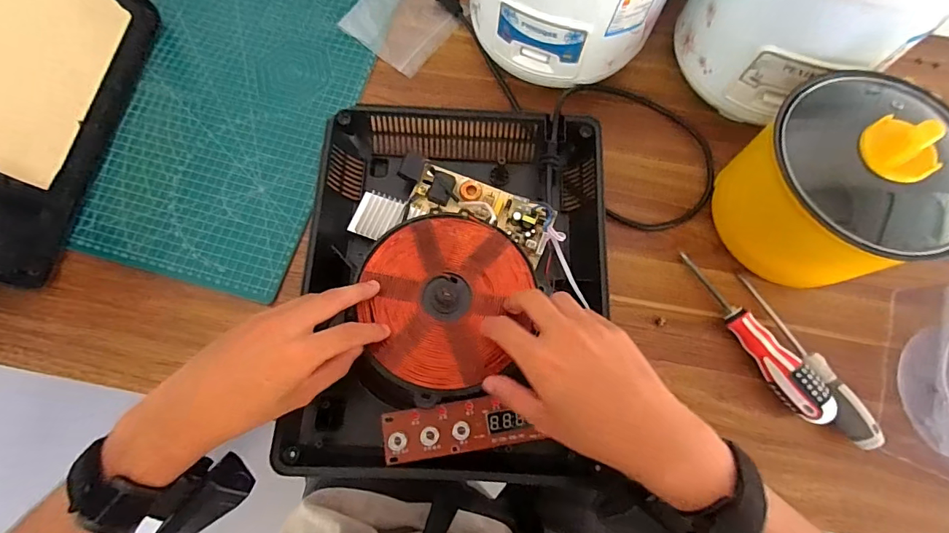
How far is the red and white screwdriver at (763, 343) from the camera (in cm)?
42.2
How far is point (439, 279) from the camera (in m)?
0.380
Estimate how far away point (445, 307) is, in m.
0.374
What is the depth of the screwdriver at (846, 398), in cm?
41.8
